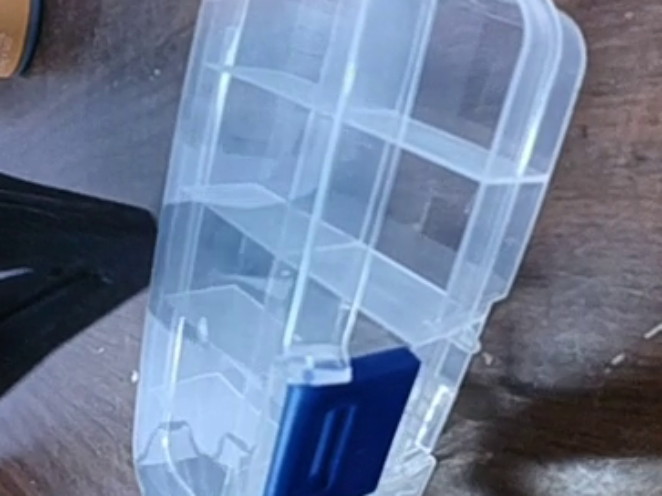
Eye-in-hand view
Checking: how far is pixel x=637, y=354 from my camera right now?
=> 8.1 centimetres
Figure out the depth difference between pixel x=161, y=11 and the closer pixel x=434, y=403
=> 5.6 centimetres
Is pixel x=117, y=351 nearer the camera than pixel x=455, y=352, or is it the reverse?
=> pixel x=455, y=352
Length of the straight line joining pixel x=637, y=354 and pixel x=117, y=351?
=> 16.0 centimetres
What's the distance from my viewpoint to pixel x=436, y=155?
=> 9.2 centimetres
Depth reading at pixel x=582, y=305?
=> 8.7 centimetres
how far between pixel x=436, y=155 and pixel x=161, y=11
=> 10.4 centimetres
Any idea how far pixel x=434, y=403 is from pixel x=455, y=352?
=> 1.0 centimetres
